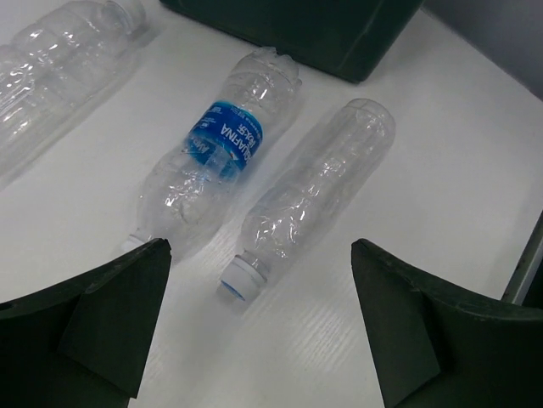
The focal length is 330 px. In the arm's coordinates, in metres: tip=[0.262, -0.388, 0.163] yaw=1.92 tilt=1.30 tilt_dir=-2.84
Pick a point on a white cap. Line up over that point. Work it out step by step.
White cap: at (245, 276)
Going straight down, the gripper lands at: (239, 290)
Offset right in the image ~ 0.004 m
Offset up in the image ~ 0.010 m
Image right, in the arm's axes = (cos(yaw), sin(yaw)) = (cos(1.92), sin(1.92)) = (-0.342, 0.940)
Image up, in the arm's axes = (-sin(yaw), cos(yaw)) = (-0.940, -0.342)
Move = offset right * image right + offset up * image up = 0.004 * (-0.342, 0.940) + 0.010 * (-0.940, -0.342) = (-0.011, 0.000) m
Goal = tip + move = (0.262, -0.388) + (-0.011, 0.000) = (0.251, -0.388) m
Distance to move = sqrt((-0.011)**2 + 0.000**2) = 0.011 m
Already lined up (within 0.02 m)? 0.011 < 0.02, so yes
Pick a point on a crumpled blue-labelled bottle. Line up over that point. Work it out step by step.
Crumpled blue-labelled bottle: at (212, 161)
Going straight down, the gripper lands at: (239, 290)
Offset right in the image ~ -0.027 m
Offset up in the image ~ 0.094 m
Image right, in the arm's axes = (cos(yaw), sin(yaw)) = (cos(1.92), sin(1.92)) = (-0.342, 0.940)
Image up, in the arm's axes = (-sin(yaw), cos(yaw)) = (-0.940, -0.342)
Move = offset right * image right + offset up * image up = -0.027 * (-0.342, 0.940) + 0.094 * (-0.940, -0.342) = (-0.079, -0.058) m
Goal = tip + move = (0.262, -0.388) + (-0.079, -0.058) = (0.183, -0.446) m
Distance to move = sqrt((-0.079)**2 + (-0.058)**2) = 0.098 m
Already lined up (within 0.02 m)? 0.098 >= 0.02, so no
